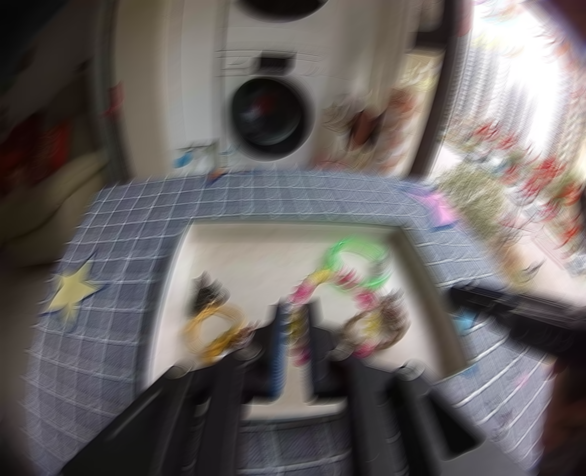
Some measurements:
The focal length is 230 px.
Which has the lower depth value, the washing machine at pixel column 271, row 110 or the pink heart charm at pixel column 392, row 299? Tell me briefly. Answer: The pink heart charm is in front.
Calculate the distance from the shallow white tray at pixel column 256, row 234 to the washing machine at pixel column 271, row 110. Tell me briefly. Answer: Best guess: 1.071 meters.
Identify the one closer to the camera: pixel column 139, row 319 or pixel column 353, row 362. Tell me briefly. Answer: That would be pixel column 353, row 362.
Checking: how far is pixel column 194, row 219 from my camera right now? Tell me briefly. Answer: Around 0.253 meters.
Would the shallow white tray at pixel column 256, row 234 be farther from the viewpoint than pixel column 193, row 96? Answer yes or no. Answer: No
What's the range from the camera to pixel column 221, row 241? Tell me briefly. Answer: About 0.273 meters.
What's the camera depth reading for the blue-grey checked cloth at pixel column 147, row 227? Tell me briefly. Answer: Estimated at 0.284 meters.
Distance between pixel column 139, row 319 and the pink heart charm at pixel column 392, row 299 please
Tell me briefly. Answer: 0.268 meters or so.
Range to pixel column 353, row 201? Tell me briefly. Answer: Around 0.375 meters.
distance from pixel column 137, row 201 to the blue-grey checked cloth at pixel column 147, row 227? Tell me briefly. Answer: I'd say 0.095 meters.
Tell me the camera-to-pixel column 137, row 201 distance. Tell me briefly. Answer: Roughly 0.327 meters from the viewpoint.
